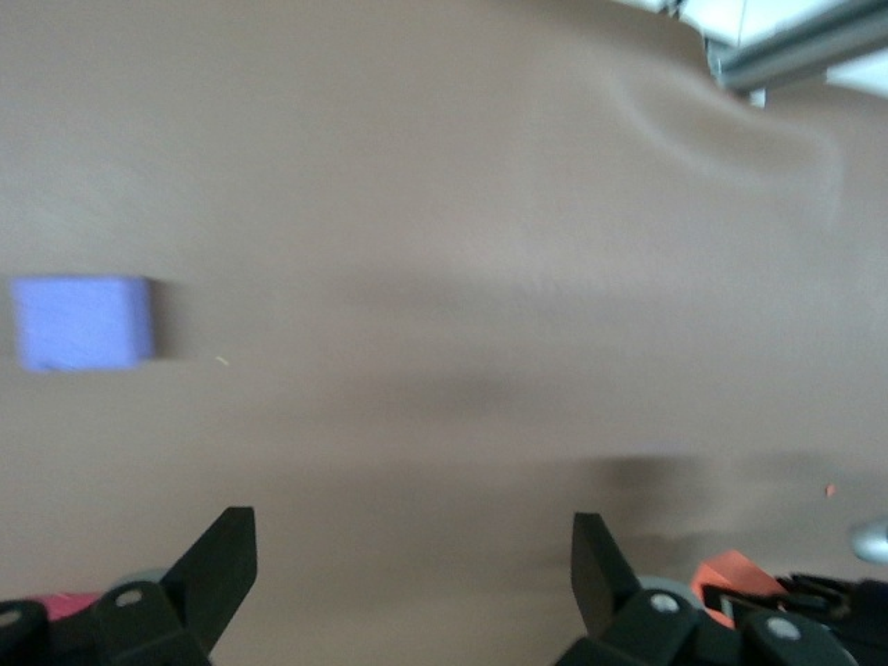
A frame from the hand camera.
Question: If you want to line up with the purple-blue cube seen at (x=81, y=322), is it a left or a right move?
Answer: Left

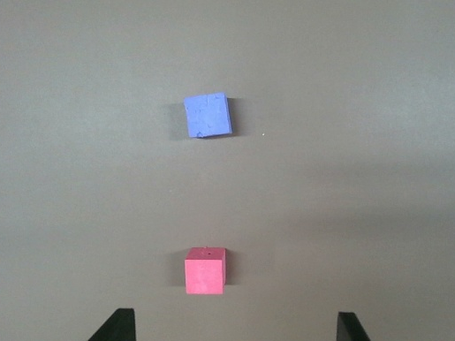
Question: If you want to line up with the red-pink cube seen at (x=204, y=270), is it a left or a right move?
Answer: Left

